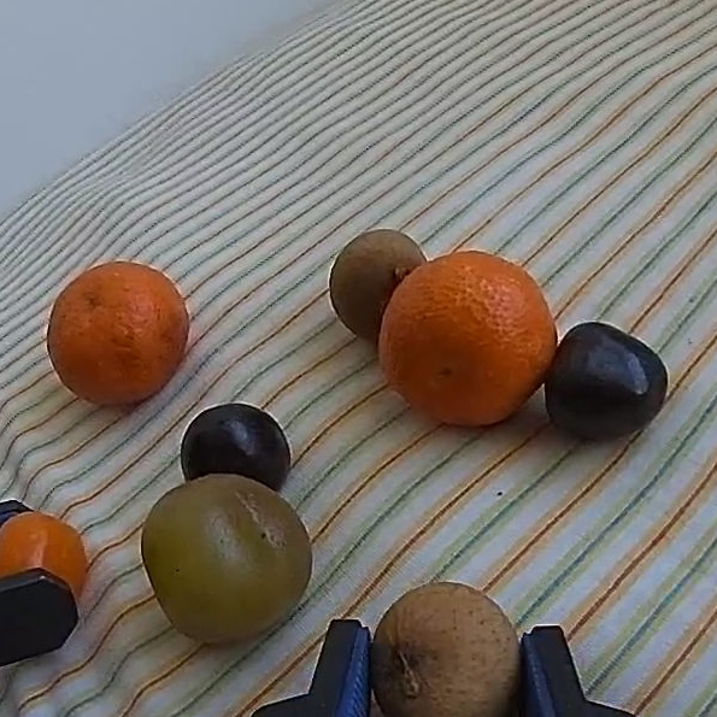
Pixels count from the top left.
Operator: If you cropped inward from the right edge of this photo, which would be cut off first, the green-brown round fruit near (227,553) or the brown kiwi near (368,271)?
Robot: the brown kiwi
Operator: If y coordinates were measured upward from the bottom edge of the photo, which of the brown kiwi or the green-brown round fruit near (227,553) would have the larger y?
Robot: the brown kiwi
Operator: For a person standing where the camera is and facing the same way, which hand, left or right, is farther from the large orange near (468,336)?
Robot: left
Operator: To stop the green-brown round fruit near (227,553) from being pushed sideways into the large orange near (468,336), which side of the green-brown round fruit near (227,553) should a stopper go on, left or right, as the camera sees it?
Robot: right
